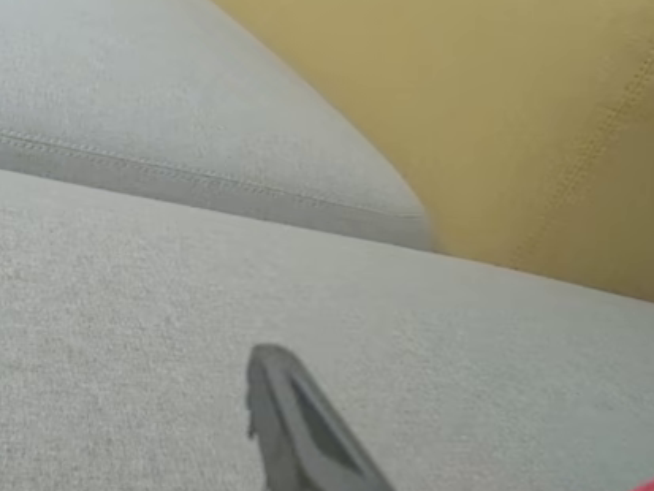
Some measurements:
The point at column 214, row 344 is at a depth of 13.1 inches.
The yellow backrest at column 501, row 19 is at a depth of 33.5 inches.
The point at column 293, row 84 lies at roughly 37.0 inches from the camera.
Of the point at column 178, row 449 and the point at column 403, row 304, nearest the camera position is the point at column 178, row 449.
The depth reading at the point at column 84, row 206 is 15.8 inches.
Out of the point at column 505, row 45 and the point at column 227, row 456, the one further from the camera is the point at column 505, row 45.
